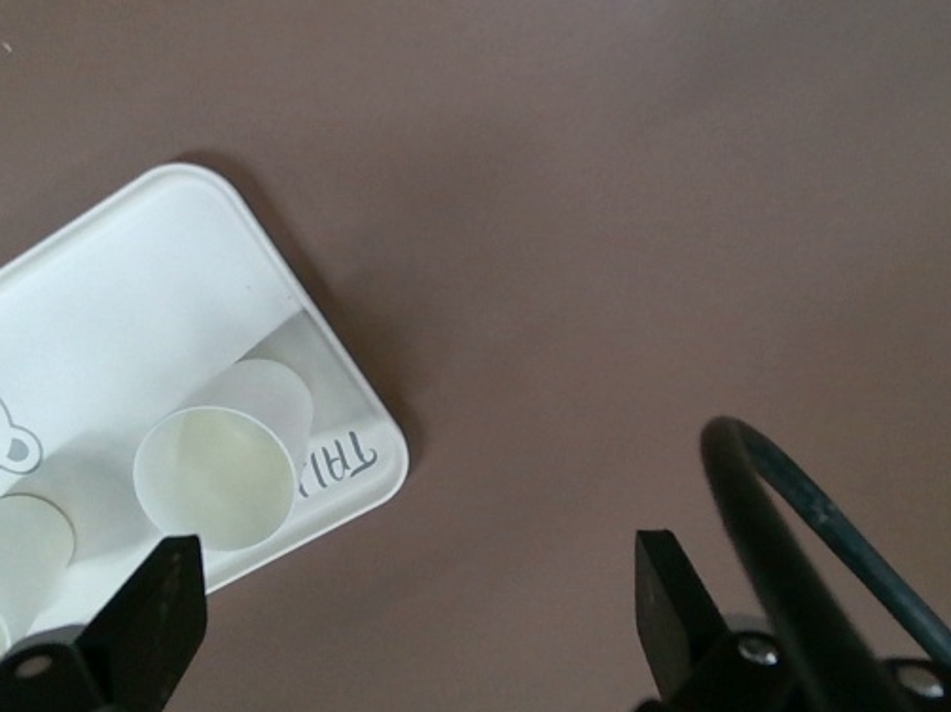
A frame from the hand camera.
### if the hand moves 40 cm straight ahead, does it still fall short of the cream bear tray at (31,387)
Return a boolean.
False

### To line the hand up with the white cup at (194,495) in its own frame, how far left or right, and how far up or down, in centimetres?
11.5 cm to the left, 6.3 cm down.

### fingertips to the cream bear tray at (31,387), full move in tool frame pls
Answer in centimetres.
23.1 cm to the left, 3.1 cm down, 24.5 cm forward.

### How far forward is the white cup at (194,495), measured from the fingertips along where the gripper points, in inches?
Approx. 6.8 in.

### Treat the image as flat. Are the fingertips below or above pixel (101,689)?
Above.

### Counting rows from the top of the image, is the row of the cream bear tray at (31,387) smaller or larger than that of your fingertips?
Smaller.

